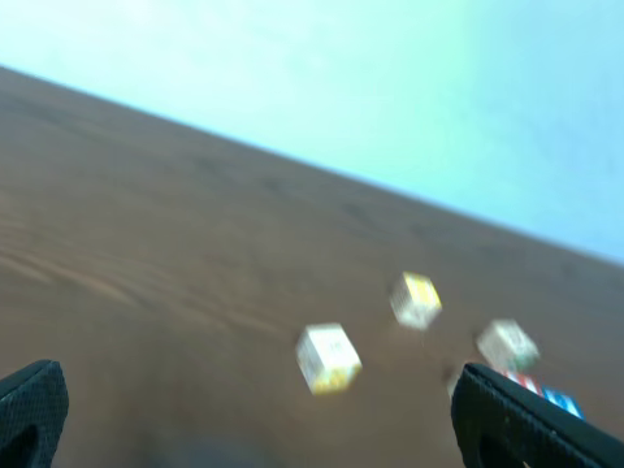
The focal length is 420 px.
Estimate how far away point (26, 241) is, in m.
0.324
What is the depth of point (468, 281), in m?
0.484
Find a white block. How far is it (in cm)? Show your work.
Pixel: (508, 351)
Opposite edges: (489, 327), (524, 368)
Apparent size = sqrt((524 - 489)^2 + (368 - 327)^2) = 54 px
Actual size ≈ 4.6 cm
Distance from the camera = focal length * actual size / apparent size = 420 * 4.6 / 54 = 35.8 cm
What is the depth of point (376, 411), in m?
0.297
